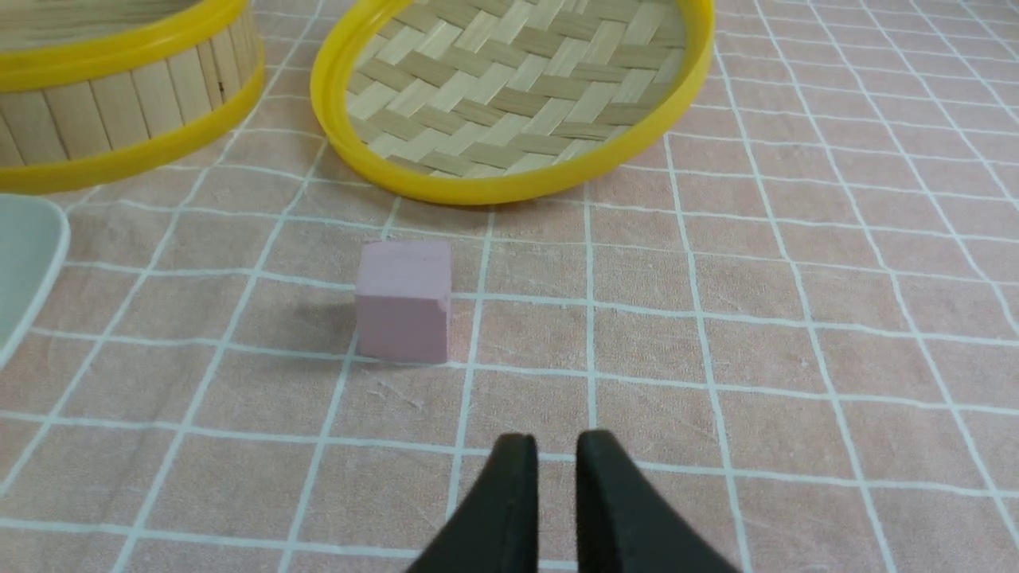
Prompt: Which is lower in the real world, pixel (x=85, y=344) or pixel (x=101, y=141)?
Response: Pixel (x=85, y=344).

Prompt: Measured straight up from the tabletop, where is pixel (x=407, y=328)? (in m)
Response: 0.019m.

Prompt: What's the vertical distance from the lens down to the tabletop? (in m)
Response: 0.214m.

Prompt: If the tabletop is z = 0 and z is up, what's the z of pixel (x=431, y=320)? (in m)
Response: 0.024m.

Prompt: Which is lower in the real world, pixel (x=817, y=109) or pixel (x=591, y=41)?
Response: Pixel (x=817, y=109).

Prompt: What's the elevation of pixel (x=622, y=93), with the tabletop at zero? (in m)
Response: 0.037m.

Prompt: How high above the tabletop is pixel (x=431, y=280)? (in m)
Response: 0.034m.

